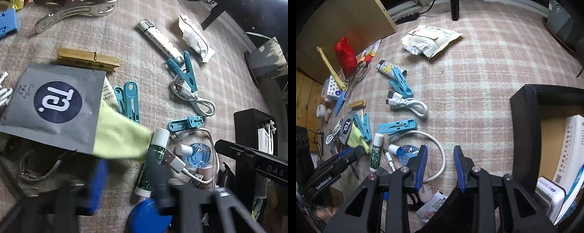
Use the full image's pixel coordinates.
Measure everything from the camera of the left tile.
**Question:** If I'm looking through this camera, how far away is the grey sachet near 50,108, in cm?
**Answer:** About 9.4 centimeters.

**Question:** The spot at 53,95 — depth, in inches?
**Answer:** It's 3.9 inches away.

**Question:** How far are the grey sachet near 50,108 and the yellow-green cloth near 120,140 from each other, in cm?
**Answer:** approx 5.8 centimeters

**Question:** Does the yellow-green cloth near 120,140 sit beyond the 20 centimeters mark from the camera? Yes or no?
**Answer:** no

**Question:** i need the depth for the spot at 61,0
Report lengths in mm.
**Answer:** I'd say 118 millimeters.

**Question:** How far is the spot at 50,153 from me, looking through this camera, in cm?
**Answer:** Its depth is about 10.3 centimeters.

